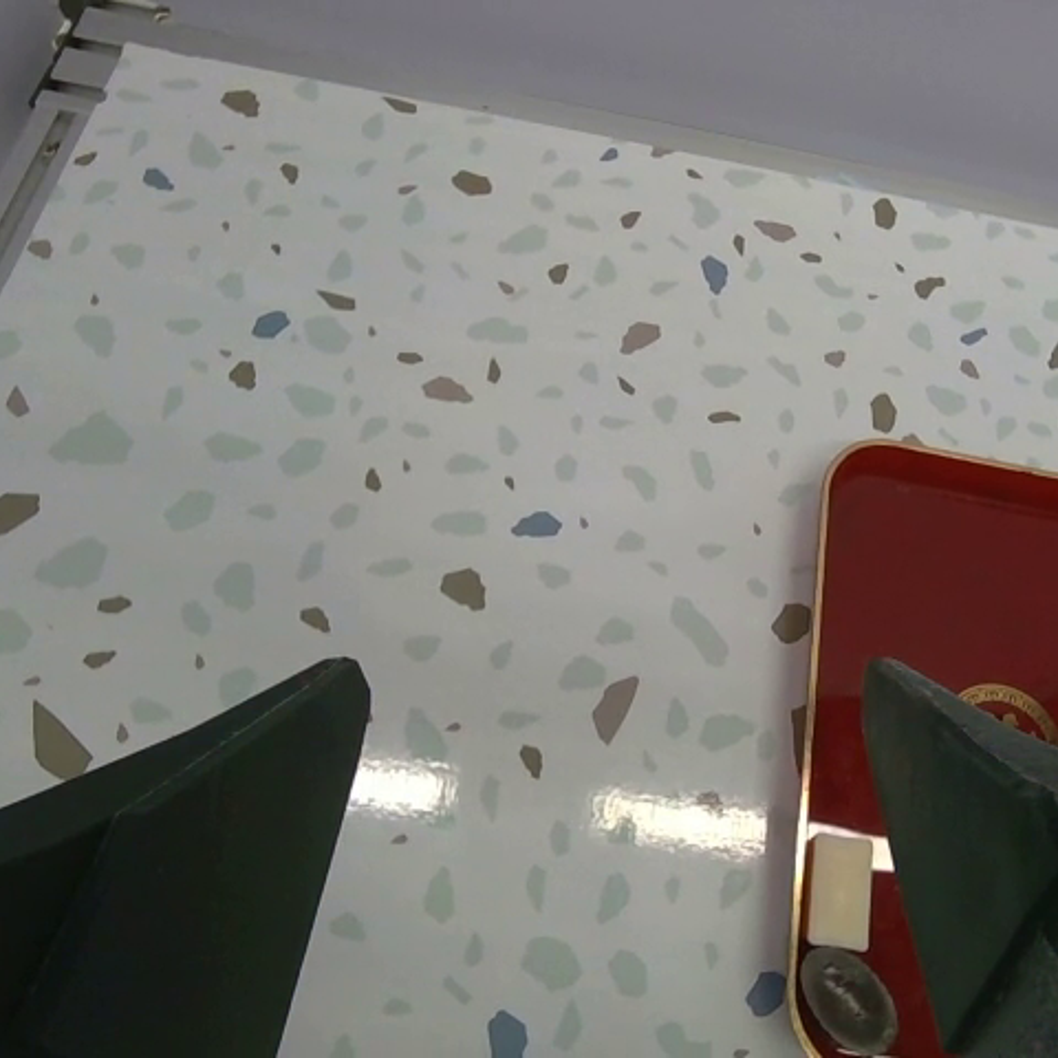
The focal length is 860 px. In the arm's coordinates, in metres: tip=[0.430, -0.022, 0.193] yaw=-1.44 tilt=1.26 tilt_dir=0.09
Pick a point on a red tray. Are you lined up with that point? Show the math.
Red tray: pixel (997, 596)
Where the gripper would land if lowered straight down: (566, 804)
Offset right in the picture ≈ 0.179 m
Offset up in the picture ≈ 0.087 m
Picture right, in the arm's axes = (cos(yaw), sin(yaw)) = (cos(-1.44), sin(-1.44)) = (0.130, -0.991)
Picture up, in the arm's axes = (-sin(yaw), cos(yaw)) = (0.991, 0.130)
Move = offset right × picture right + offset up × picture up = 0.179 × (0.130, -0.991) + 0.087 × (0.991, 0.130) = (0.109, -0.166) m
Goal = tip + move = (0.430, -0.022) + (0.109, -0.166) = (0.539, -0.188) m
Distance to move = √(0.109² + (-0.166)²) = 0.199 m
Lined up (within 0.02 m)? 0.199 ≥ 0.02, so no
